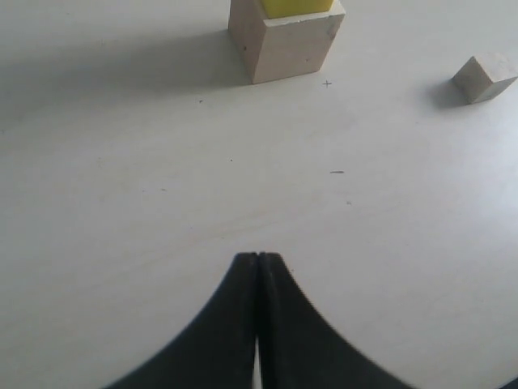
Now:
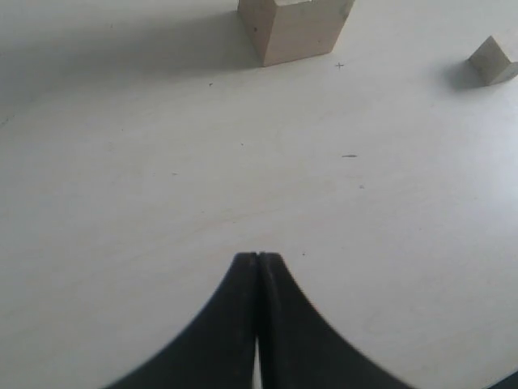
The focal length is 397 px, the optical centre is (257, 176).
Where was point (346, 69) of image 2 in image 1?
[334, 87]
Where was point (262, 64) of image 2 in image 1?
[251, 82]
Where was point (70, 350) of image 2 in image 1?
[54, 370]
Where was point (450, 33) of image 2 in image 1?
[434, 54]
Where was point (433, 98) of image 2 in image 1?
[418, 116]
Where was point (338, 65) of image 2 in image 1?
[326, 83]
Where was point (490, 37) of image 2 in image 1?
[473, 58]
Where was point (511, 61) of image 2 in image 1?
[493, 82]
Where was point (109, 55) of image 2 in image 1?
[99, 72]
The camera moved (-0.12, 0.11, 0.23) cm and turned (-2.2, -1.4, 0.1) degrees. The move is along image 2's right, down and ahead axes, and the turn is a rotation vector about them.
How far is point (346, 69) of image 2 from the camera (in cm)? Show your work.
In image 1: (334, 87)
Lens distortion: small
Without the rotation = (334, 87) rotated by (2.2, 1.4, -0.1) degrees = (345, 70)
Parallax in x = 345 - 346 = -1 px, too small to triangulate
Depth by eye ≈ 41.6 cm
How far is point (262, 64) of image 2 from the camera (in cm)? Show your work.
In image 1: (251, 82)
Lens distortion: small
Without the rotation = (251, 82) rotated by (2.2, 1.4, -0.1) degrees = (261, 66)
Parallax in y = 66 - 64 = 2 px, too small to triangulate
Depth by eye ≈ 40.1 cm
